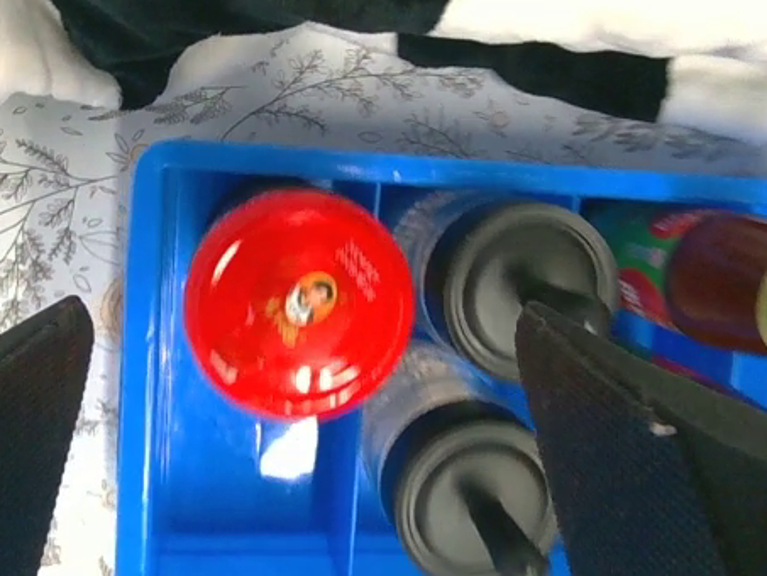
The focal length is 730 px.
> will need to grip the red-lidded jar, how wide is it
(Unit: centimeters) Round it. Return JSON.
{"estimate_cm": 6}
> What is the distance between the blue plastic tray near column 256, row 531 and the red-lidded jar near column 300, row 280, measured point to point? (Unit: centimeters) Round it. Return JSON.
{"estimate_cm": 20}
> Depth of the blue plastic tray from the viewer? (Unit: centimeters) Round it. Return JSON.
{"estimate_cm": 35}
